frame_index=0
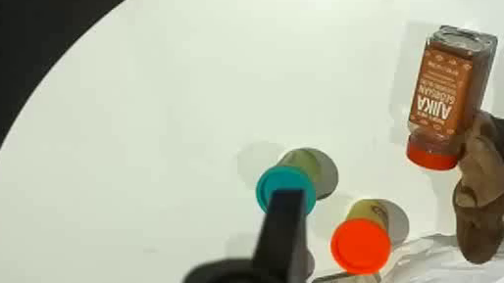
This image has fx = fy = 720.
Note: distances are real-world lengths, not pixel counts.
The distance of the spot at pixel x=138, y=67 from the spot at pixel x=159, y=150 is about 0.081m.
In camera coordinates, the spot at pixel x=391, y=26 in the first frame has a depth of 0.577m.
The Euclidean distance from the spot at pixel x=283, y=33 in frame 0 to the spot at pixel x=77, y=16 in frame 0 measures 1.059m.
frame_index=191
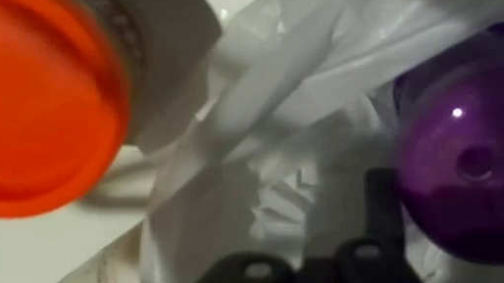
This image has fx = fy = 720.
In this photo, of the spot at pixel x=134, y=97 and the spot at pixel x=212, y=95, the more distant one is the spot at pixel x=212, y=95.
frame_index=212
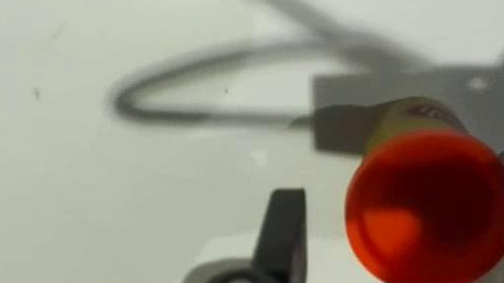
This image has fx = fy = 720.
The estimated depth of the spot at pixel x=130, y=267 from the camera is 0.293m.
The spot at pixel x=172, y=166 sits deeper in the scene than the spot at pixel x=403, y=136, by 0.068m.
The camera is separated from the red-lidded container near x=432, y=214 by 0.205m.
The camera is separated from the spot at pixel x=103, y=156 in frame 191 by 0.157m.
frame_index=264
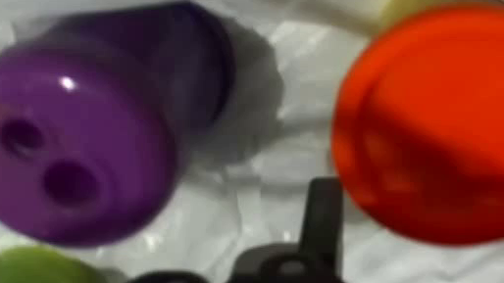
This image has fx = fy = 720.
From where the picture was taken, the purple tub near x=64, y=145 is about 0.147m away.
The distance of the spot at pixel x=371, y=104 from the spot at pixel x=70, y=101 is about 0.057m.
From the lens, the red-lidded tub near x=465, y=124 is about 0.132m away.
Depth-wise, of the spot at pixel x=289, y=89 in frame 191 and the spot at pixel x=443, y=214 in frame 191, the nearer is the spot at pixel x=443, y=214 in frame 191.
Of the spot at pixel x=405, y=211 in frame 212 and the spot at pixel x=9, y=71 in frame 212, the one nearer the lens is the spot at pixel x=405, y=211 in frame 212.
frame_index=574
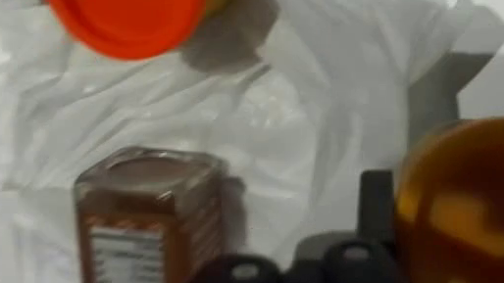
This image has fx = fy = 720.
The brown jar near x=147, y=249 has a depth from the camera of 0.262m.
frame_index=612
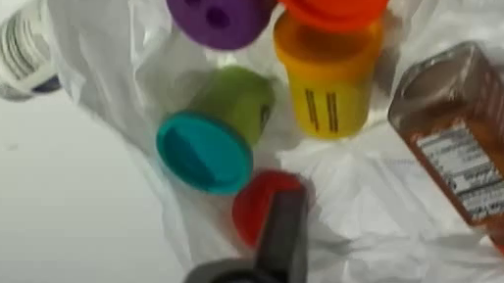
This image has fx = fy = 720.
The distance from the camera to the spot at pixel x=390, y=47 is 0.346m.
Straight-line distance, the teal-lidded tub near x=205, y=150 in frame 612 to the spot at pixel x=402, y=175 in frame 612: 0.108m.
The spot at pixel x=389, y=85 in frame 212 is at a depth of 0.250m.
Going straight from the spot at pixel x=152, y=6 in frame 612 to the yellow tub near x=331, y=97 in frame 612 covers 0.098m.
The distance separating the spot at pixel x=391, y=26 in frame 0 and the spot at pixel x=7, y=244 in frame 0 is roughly 0.465m.
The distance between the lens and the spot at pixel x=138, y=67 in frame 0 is 0.664m.
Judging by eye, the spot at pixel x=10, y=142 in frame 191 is 0.159m from the camera.
